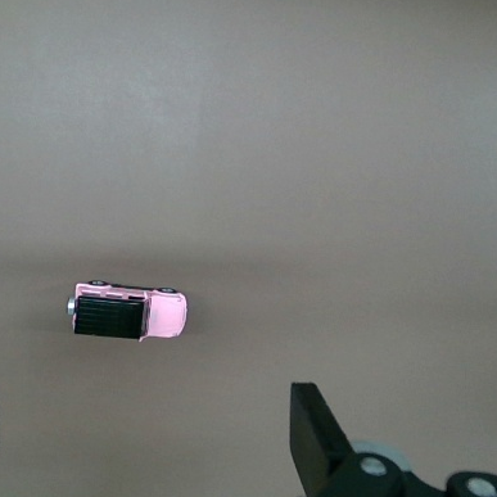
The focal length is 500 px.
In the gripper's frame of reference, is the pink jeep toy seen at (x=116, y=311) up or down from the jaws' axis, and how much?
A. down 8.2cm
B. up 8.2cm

A

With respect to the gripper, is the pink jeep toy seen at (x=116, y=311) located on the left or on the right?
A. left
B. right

A

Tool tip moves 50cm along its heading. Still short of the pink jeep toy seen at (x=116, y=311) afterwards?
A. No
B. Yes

A

